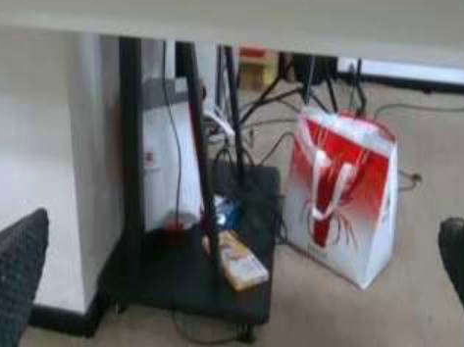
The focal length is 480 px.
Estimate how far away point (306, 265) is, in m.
1.40
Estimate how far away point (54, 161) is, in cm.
100.0
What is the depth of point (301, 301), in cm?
128.4
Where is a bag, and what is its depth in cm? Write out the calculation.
Position in the image: (338, 212)
Endpoints: (287, 190), (395, 208)
Span in the image = √((395 - 287)² + (208 - 190)²) = 109 px
Actual span ≈ 30.7 cm
Distance from the camera = focal length × actual span / span in the image = 480 × 30.7 / 109 = 135.2 cm
